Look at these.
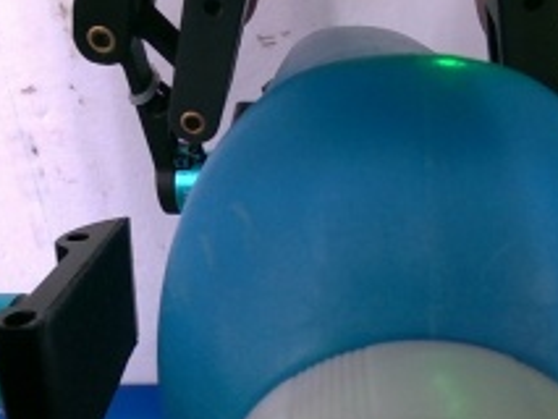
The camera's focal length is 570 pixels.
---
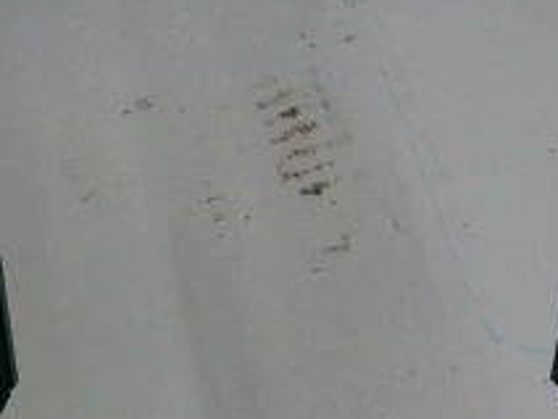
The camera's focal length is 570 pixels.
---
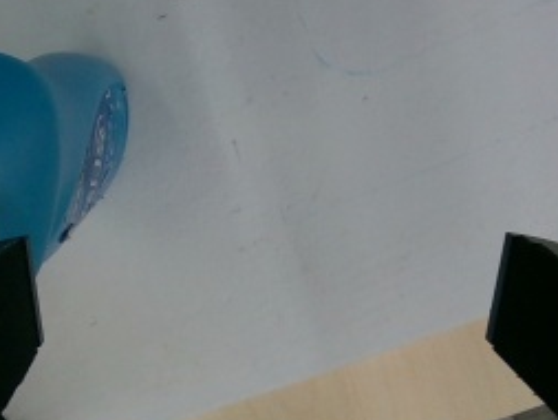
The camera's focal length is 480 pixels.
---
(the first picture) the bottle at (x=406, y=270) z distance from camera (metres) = 0.073
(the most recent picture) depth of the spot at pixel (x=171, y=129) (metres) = 0.296
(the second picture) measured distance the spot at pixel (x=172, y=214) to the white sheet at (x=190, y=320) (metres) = 0.056
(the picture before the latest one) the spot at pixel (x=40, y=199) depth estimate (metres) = 0.286
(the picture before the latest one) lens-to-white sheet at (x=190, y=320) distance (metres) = 0.283
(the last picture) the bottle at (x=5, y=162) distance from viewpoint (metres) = 0.139
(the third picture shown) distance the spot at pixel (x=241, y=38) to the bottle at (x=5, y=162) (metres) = 0.183
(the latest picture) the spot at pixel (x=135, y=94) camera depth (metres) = 0.286
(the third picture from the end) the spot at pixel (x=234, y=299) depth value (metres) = 0.076
